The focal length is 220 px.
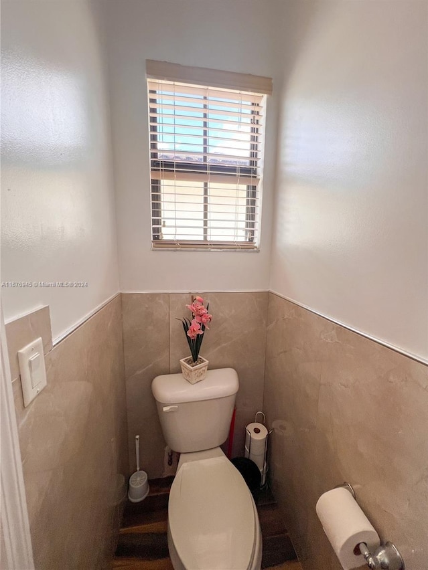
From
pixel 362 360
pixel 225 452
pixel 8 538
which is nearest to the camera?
pixel 8 538

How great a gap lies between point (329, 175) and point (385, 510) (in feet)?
3.45

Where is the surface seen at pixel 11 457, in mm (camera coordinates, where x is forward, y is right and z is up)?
(406, -369, -315)

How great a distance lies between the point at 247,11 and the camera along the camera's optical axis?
109 cm

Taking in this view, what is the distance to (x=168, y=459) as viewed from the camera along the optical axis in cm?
141

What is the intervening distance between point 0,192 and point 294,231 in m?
1.03

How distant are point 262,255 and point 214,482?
3.77 feet

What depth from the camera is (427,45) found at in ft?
1.67

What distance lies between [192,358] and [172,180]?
3.18ft

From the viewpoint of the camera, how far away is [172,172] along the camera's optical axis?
47.0 inches

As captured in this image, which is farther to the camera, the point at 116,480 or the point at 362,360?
the point at 116,480

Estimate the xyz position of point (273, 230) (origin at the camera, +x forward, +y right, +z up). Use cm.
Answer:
(128, 34, 31)

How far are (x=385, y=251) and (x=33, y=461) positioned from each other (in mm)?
1008

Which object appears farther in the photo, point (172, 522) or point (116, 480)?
point (116, 480)

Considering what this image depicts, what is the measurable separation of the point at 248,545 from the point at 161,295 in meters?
1.06

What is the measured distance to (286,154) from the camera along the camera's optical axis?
1.13m

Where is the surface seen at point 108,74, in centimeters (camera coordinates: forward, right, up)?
(104, -49, 98)

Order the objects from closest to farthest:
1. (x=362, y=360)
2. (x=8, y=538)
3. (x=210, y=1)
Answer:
(x=8, y=538) < (x=362, y=360) < (x=210, y=1)

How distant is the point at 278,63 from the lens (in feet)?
3.76

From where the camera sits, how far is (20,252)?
0.47 m

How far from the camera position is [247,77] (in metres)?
1.12

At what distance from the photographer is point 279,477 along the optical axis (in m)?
1.23

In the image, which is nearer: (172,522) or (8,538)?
(8,538)
